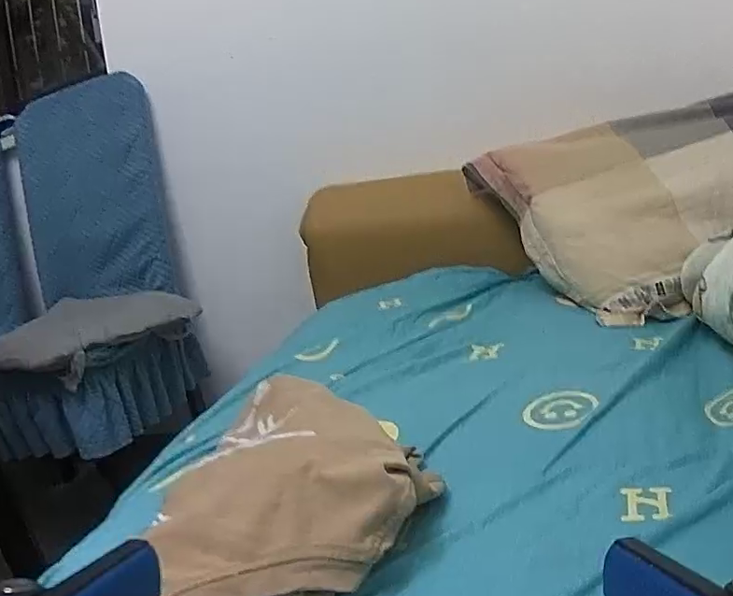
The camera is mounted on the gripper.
Of the garment at (279, 512) and the checked pillow at (671, 194), the shallower in depth is the garment.
The distance from the camera to the sheet at (559, 475) is 53.2 cm.
From where the picture was taken, point (115, 569) is about 10.5 cm away.
distance from the garment at (279, 512) to the sheet at (559, 475) is roughly 23.9 cm
The estimated depth of point (676, 248) from the camera is 91.2 cm.
The range from the camera to point (200, 508) is 43.4 cm.
